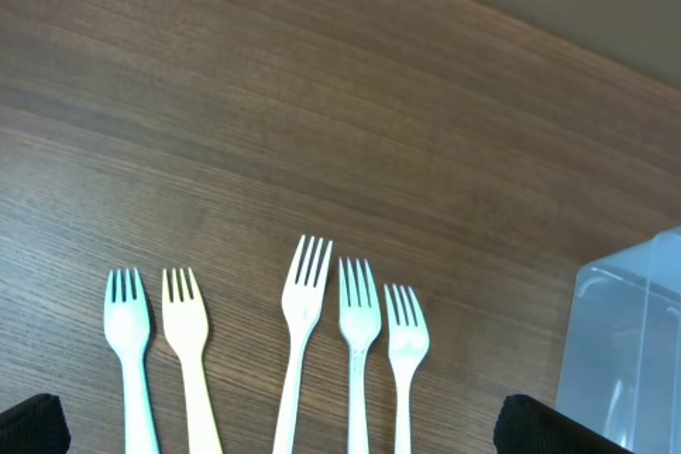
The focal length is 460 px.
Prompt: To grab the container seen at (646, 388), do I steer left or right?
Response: right

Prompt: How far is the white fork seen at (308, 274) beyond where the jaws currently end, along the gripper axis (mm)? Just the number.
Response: 199

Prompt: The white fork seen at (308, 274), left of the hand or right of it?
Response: right

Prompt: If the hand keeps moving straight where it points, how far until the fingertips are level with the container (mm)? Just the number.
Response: 129

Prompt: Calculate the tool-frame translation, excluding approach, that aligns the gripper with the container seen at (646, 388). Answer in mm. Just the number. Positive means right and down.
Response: [208, 111]

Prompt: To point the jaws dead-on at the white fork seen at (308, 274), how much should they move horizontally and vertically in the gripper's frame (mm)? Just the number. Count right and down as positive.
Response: [15, 74]

